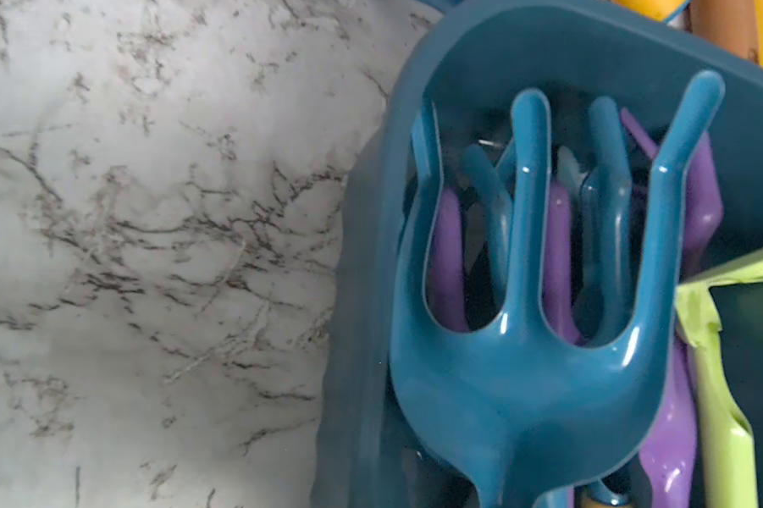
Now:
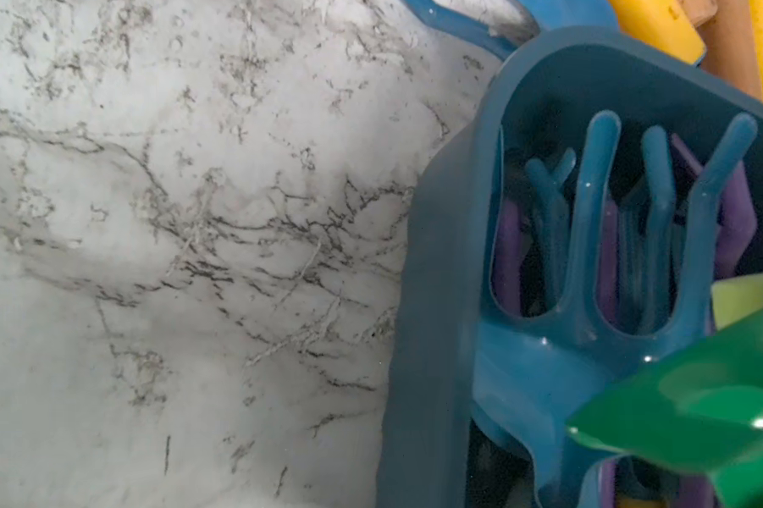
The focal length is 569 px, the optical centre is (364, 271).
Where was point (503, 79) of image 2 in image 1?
[423, 54]
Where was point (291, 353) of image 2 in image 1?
[216, 366]
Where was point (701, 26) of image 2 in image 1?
out of view
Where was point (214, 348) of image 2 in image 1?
[126, 367]
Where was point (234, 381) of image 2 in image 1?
[151, 401]
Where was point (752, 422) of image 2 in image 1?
moved
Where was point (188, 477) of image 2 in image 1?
out of view
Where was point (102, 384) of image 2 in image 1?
out of view
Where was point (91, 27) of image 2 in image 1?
out of view
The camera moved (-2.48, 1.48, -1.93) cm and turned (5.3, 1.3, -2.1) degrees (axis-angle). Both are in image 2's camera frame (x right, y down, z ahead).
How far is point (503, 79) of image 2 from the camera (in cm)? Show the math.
Match in image 1: (423, 54)
Lens distortion: small, but non-square pixels can throw off triangulation
Depth ≈ 14.5 cm
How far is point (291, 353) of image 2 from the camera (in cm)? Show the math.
Match in image 1: (216, 366)
Lens distortion: small
Without the rotation = (216, 366) rotated by (-5.3, -1.3, 2.1) degrees = (195, 416)
Parallax in x = 195 - 291 = -96 px
Pixels from centre = 195 - 364 = -169 px
Depth = (focal length * move right - pixels from centre * move ahead) / parallax = (569 * (-2.48) - (-169) * (-1.93)) / (-96) = (-1411.12 - 326.17) / (-96) = -1737.29 / (-96) = 18.1 cm
